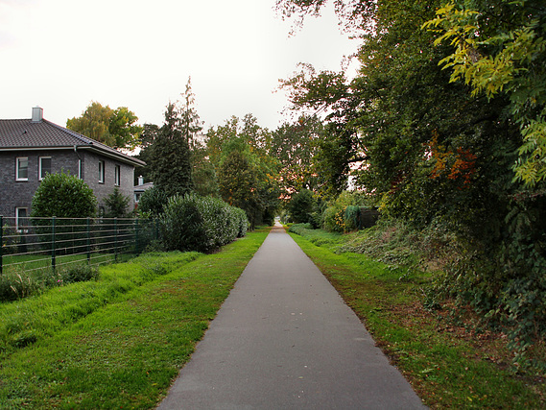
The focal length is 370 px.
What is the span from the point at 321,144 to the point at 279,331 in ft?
15.7

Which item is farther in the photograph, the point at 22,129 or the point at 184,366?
the point at 22,129

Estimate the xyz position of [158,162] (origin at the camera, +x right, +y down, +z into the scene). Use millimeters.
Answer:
(-8893, -3291, 29077)

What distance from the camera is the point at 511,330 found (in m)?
4.83

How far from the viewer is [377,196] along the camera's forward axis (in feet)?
26.6

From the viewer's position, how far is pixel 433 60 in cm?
588

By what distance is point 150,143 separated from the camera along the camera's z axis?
62123 millimetres

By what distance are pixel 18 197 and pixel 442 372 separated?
25.8m

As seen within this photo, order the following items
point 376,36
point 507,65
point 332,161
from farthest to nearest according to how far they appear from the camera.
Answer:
point 376,36 → point 332,161 → point 507,65

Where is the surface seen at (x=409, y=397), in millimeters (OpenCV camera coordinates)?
(1305, 1837, 3541)

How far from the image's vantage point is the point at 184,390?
12.2 ft

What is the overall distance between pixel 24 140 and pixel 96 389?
2468 cm

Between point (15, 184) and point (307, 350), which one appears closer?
point (307, 350)

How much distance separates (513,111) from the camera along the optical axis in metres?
3.58

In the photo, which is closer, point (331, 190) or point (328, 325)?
point (328, 325)

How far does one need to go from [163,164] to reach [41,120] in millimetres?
8800

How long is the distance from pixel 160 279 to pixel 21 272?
3.48 m

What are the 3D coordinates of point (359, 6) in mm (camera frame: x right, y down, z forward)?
(2614, -6005, 11204)

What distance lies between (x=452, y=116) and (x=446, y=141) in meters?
0.43

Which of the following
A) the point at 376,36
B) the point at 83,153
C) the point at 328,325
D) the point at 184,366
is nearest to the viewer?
the point at 184,366

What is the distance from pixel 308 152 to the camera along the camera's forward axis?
14773 millimetres

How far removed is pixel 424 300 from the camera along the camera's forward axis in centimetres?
727

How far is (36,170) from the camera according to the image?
75.2 feet
